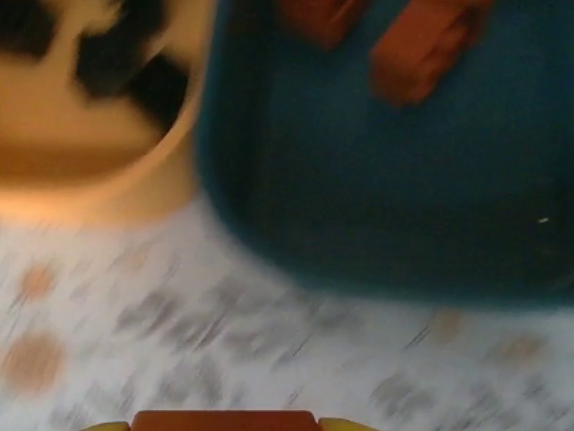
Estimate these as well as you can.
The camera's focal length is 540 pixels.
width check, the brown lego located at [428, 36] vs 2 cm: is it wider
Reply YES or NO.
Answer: YES
